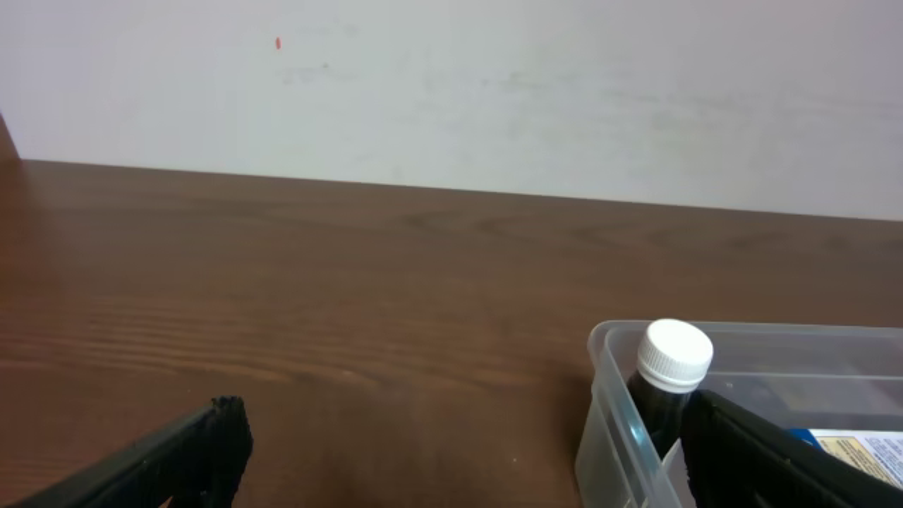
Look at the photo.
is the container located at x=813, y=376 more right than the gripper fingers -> Yes
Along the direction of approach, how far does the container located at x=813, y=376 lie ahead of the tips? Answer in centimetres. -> 14.0
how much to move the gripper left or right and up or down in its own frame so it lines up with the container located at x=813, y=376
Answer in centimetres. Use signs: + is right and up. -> (21.3, -11.1)
